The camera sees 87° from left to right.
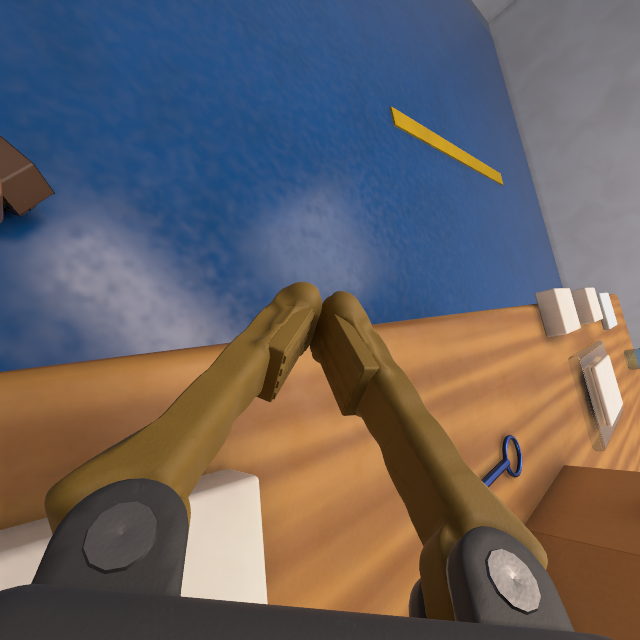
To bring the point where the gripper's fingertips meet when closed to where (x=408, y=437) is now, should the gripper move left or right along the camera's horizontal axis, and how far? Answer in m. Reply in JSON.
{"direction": "right", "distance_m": 0.024}

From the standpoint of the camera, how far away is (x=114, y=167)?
905 mm

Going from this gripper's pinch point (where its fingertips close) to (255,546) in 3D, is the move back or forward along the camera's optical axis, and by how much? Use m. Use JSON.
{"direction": "forward", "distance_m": 0.025}

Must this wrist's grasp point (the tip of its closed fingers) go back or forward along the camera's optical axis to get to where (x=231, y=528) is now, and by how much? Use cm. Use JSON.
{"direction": "forward", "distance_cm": 1.9}

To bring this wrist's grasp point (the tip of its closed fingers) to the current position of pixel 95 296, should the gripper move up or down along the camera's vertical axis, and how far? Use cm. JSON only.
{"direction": "up", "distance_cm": 5.5}

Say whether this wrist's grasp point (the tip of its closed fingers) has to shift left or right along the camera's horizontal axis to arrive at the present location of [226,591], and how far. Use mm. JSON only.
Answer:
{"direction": "left", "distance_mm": 40}

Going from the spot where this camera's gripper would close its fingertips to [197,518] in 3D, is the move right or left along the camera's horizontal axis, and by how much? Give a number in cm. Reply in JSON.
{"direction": "left", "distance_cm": 5.2}

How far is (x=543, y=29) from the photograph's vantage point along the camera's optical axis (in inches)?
155.85

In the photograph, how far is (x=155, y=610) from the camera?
0.035 m

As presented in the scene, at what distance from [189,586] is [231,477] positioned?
0.147 ft

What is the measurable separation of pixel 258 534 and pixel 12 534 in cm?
9.6

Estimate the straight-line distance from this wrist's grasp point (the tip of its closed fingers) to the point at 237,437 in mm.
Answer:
110

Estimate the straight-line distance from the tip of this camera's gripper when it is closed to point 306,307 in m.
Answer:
0.020

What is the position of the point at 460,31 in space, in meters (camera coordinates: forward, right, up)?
(3.429, 1.440, 2.956)

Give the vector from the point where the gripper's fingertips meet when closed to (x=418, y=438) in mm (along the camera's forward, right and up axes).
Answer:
(-52, 26, -31)

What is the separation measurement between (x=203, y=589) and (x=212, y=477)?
0.046 metres

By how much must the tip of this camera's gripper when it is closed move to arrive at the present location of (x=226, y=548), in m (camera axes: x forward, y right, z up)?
(0.016, -0.041, -0.105)

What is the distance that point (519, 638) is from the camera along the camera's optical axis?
4.2 cm

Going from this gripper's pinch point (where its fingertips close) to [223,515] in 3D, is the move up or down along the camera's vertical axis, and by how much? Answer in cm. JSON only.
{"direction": "down", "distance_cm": 9.2}

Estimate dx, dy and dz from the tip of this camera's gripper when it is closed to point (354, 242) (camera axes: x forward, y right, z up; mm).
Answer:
(1392, 159, 352)
